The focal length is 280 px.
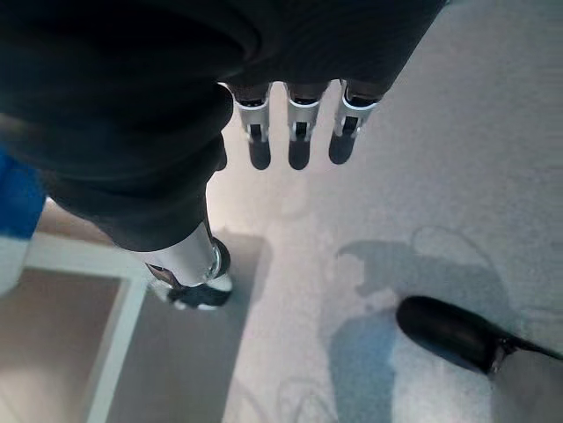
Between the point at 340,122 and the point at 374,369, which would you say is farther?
the point at 374,369

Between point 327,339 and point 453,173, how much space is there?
325 mm

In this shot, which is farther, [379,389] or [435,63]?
[435,63]

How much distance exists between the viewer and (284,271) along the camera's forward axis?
51.7cm

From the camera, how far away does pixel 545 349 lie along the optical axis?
33.2 centimetres

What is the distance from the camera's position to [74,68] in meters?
0.037

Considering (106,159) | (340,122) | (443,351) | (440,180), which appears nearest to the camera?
(106,159)

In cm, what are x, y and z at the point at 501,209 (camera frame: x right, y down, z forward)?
(32.7, -2.0, 39.3)

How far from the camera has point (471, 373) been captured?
36.9 centimetres

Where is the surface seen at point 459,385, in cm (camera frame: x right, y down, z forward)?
(25.4, 21.5, 37.1)

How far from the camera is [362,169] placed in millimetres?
499

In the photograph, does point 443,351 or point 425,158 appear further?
point 425,158

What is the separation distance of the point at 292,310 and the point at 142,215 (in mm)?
451

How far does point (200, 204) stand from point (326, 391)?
439 mm

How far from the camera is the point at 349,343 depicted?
43.7 centimetres

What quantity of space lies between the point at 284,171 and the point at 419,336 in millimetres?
375

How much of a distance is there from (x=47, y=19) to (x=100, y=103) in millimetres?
11

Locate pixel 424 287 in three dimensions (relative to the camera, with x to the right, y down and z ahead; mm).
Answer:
(232, 95, 417)

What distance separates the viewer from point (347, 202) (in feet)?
1.628

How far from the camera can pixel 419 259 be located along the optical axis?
426 mm

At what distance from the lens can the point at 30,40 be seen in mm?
34

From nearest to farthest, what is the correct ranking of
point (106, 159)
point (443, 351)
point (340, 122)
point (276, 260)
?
point (106, 159) → point (340, 122) → point (443, 351) → point (276, 260)

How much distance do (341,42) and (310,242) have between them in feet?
1.494
